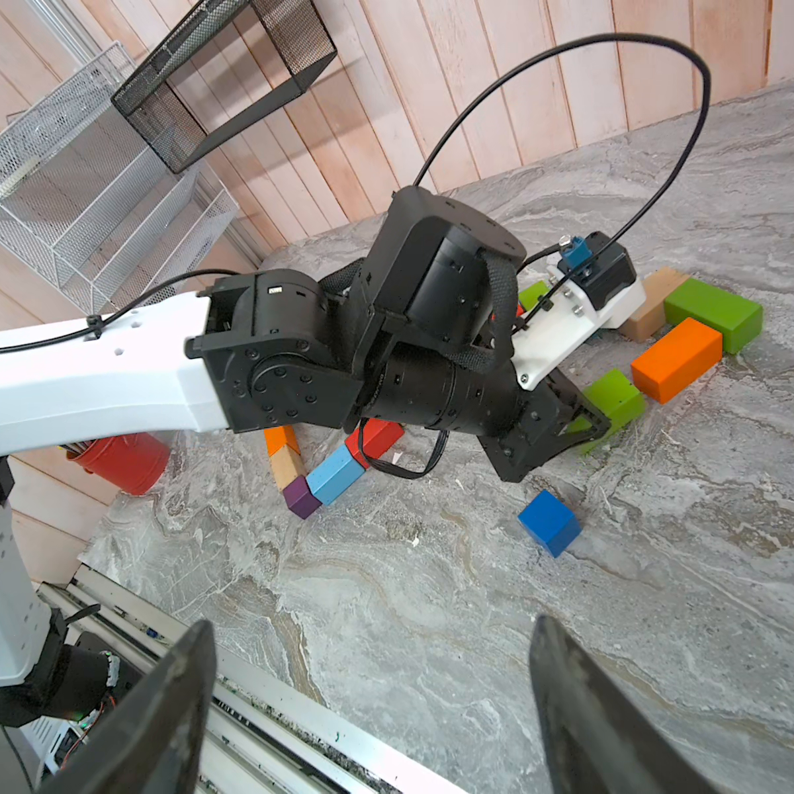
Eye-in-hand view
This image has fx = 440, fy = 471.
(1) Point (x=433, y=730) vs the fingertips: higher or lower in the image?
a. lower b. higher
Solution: a
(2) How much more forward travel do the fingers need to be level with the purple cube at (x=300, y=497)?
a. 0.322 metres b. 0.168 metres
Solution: a
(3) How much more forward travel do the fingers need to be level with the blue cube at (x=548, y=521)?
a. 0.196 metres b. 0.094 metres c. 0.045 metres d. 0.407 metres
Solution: a
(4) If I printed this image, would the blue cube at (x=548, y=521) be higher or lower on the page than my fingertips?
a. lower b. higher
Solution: b
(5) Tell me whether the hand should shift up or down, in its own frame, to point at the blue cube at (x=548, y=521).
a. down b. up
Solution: a
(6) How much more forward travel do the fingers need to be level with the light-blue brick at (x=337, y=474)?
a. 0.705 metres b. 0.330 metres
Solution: b
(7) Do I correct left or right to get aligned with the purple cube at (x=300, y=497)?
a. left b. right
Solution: a
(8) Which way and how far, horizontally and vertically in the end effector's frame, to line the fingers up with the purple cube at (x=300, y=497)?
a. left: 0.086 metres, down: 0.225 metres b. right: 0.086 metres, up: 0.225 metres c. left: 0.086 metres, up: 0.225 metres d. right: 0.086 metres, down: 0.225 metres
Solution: a
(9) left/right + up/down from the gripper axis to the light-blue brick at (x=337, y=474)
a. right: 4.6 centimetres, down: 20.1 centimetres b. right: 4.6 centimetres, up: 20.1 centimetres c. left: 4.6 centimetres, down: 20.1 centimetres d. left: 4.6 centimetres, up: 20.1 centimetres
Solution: c
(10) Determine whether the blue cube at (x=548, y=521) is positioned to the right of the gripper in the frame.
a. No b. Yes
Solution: b
